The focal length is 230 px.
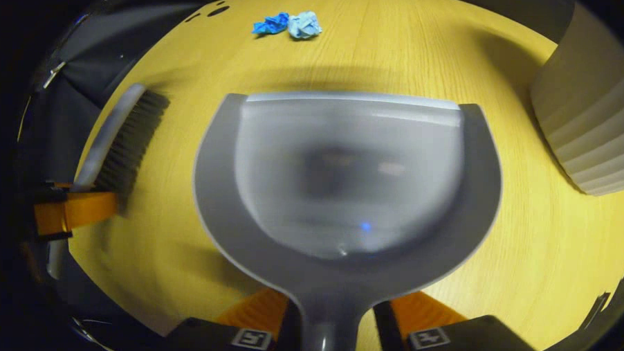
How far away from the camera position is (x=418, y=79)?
0.175 meters

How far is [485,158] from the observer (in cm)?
12.5

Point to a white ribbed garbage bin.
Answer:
(603, 128)

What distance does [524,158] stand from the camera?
133 mm

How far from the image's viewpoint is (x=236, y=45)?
23.4cm

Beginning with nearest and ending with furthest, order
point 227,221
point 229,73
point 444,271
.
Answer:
point 444,271, point 227,221, point 229,73

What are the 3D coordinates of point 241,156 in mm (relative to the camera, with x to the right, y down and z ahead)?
(-58, -18, 175)

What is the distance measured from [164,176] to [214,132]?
3.36 inches

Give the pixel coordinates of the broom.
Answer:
(122, 135)

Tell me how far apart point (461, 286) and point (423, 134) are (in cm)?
13.5

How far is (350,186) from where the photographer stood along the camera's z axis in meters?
0.153

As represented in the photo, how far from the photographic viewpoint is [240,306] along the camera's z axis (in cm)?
9.6

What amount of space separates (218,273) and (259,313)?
0.079 metres

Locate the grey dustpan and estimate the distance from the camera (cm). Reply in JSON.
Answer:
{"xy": [347, 176], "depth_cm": 15.5}

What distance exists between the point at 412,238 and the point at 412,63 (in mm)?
190

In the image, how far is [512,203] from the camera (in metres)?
0.125

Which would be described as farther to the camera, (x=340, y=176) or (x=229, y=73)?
(x=229, y=73)

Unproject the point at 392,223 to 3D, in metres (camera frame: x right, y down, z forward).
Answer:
(0.054, 0.037, 0.140)

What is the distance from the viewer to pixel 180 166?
187mm

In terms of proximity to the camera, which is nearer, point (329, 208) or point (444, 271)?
point (444, 271)
